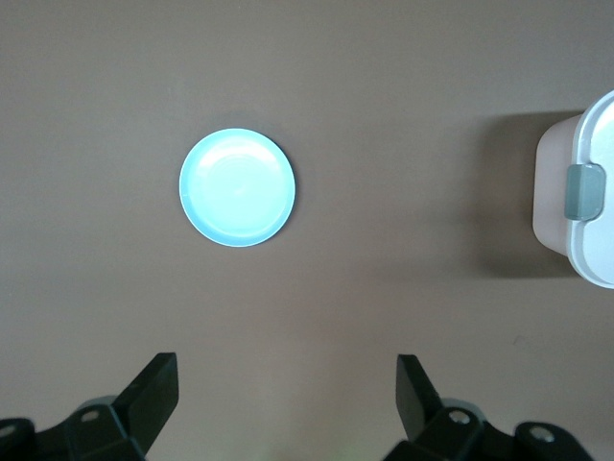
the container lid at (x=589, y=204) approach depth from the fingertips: 26.8 cm
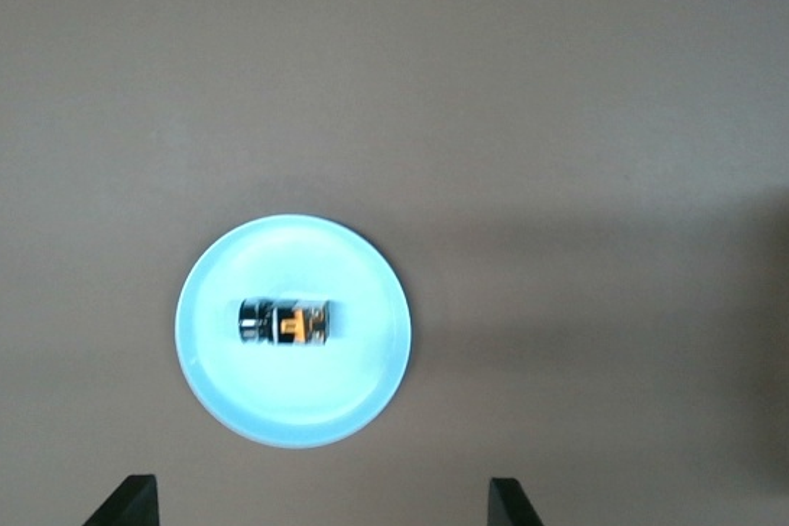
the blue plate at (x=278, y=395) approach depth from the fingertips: 29.7 cm
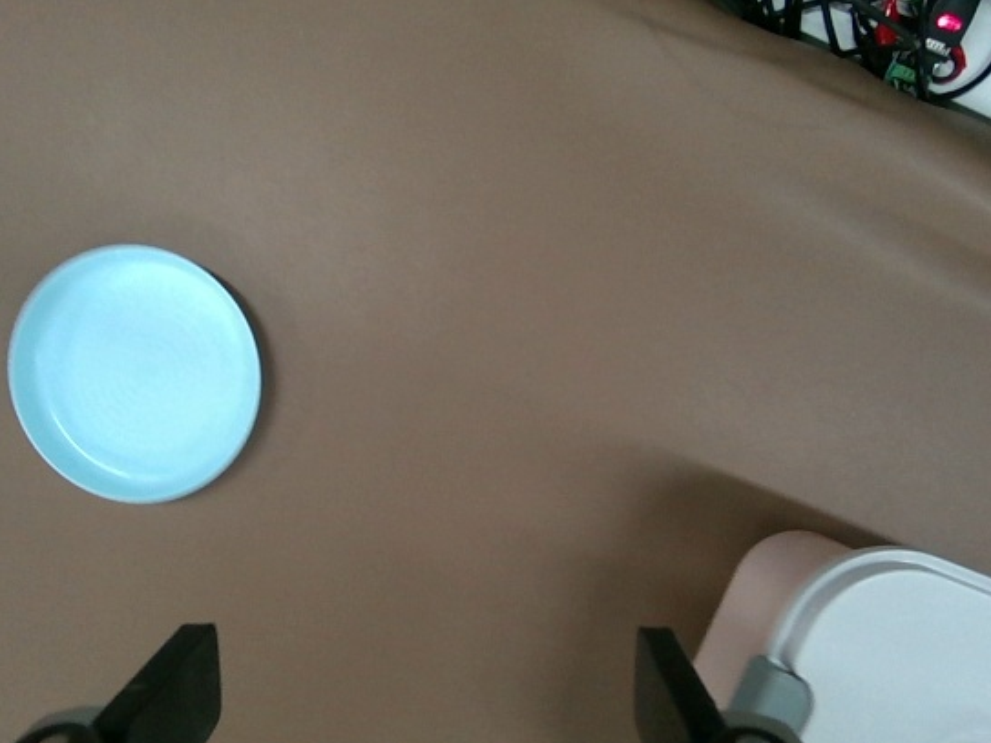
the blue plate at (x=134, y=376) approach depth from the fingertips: 36.3 cm
